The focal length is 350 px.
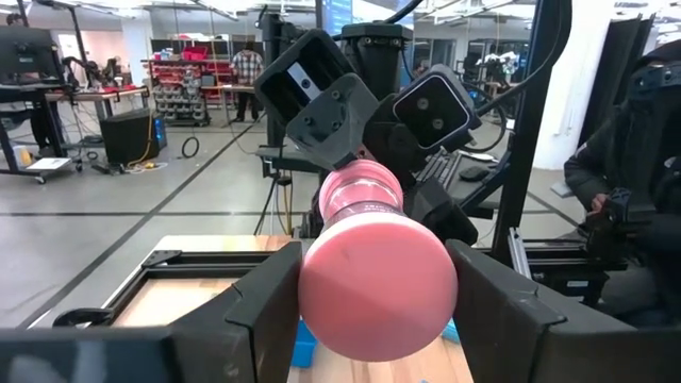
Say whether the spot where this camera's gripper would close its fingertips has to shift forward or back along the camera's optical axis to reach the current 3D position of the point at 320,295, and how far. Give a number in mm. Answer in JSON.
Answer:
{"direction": "back", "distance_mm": 18}

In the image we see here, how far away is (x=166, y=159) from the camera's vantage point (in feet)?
14.116

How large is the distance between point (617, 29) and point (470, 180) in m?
3.892

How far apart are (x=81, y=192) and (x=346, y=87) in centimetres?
400.2

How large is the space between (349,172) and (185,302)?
576 millimetres

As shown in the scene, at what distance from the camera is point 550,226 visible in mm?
2802

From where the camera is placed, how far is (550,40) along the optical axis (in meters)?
0.565

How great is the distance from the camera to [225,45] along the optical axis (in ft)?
17.076

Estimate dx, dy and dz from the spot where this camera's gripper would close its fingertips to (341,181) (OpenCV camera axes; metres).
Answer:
(-0.011, -0.025, 0.048)

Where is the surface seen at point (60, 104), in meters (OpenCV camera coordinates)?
(-3.365, -1.067, 4.041)

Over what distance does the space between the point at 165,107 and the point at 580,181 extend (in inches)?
215.44

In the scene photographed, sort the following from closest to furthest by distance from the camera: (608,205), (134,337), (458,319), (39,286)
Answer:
(134,337)
(458,319)
(608,205)
(39,286)

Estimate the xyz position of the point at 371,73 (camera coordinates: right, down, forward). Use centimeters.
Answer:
(2.4, -10.4, 29.6)

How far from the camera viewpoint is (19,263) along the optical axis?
86.18 inches

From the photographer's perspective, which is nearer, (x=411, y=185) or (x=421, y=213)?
(x=421, y=213)

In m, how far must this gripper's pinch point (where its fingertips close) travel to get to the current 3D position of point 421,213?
0.107

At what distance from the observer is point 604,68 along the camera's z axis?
12.101 feet

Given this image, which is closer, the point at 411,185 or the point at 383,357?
the point at 383,357

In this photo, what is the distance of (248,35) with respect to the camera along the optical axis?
5.257 m

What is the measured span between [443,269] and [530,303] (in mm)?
26

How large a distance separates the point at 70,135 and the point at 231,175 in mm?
2159

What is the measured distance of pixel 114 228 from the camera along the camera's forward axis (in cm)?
264.8

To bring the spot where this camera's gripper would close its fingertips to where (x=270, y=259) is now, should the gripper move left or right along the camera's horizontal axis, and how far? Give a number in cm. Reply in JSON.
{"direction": "left", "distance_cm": 2.9}

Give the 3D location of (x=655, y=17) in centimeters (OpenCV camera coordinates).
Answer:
(323.5, -183.4, 354.1)

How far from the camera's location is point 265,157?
1084 millimetres

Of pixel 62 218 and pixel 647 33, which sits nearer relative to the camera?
pixel 62 218

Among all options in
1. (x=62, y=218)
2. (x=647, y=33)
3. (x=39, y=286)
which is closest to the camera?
(x=39, y=286)
